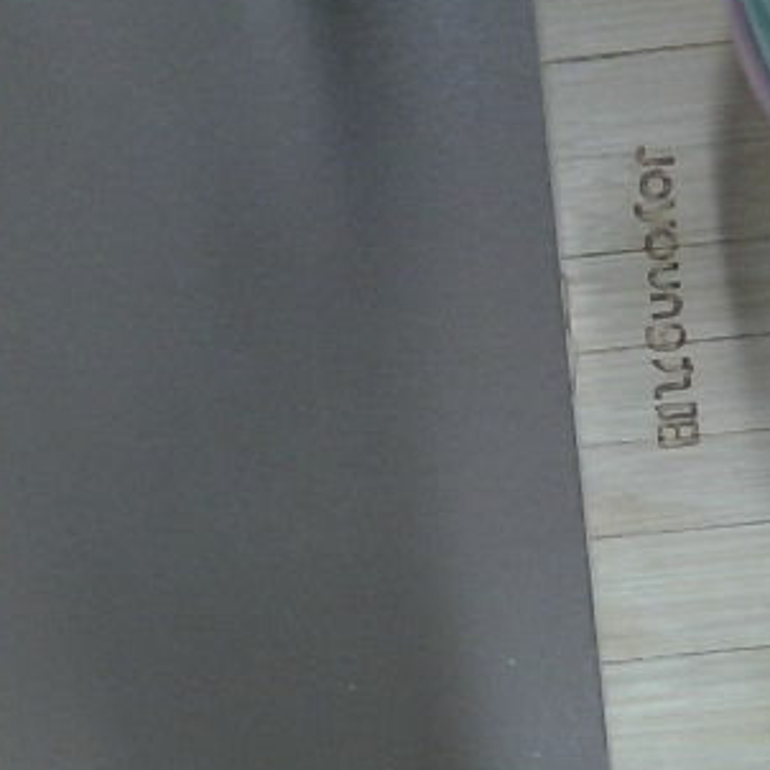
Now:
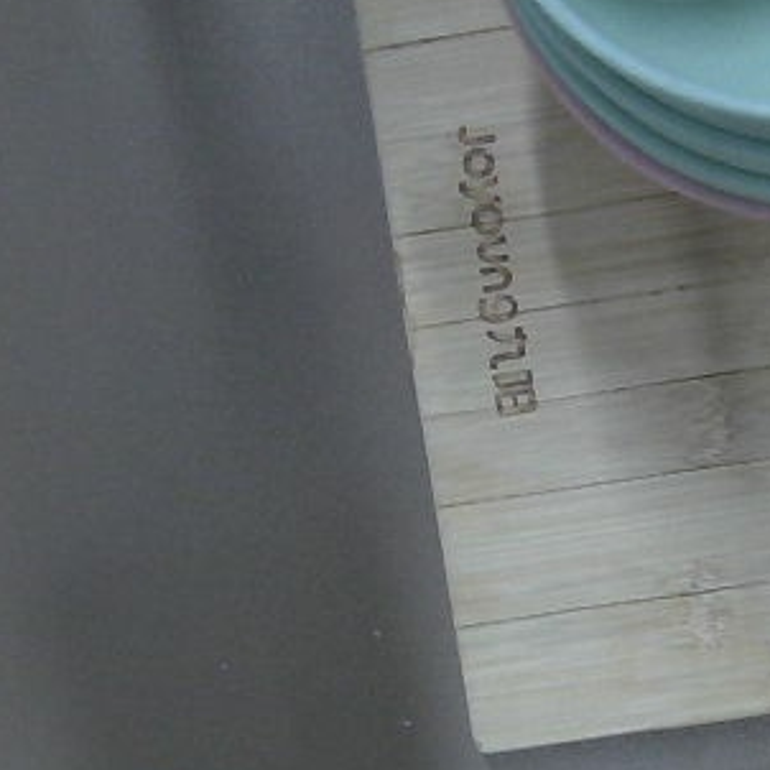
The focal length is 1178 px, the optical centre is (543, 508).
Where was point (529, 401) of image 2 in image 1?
[691, 434]
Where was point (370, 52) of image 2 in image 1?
[549, 64]
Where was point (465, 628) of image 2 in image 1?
[609, 663]
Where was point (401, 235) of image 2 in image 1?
[570, 257]
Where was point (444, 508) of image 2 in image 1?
[597, 540]
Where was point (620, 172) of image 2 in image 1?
out of view
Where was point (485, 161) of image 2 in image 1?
[662, 184]
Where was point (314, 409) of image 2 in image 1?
[461, 428]
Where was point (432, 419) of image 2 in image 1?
[590, 447]
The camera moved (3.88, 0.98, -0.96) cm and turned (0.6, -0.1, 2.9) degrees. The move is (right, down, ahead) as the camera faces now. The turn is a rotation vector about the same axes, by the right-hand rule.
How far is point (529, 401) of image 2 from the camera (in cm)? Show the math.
Match in image 1: (691, 434)
Lens distortion: small
With the camera's turn undone = (691, 434) rotated by (-0.6, 0.1, -2.9) degrees = (689, 439)
Parallax in x = 689 - 529 = 160 px
Pixels from centre = 689 - 543 = 146 px
Depth = (focal length · move right - pixels from centre · move ahead) / parallax = (1178 · 3.88 - 146 · (-0.96)) / 160 = (4570.64 - (-140.16)) / 160 = 4710.8 / 160 = 29.4 cm
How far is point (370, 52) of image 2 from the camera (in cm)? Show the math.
Match in image 1: (549, 64)
Lens distortion: small
With the camera's turn undone = (549, 64) rotated by (-0.6, 0.1, -2.9) degrees = (529, 78)
Parallax in x = 529 - 370 = 159 px
Pixels from centre = 529 - 543 = -14 px
Depth = (focal length · move right - pixels from centre · move ahead) / parallax = (1178 · 3.88 - (-14) · (-0.96)) / 159 = (4570.64 - 13.44) / 159 = 4557.2 / 159 = 28.7 cm
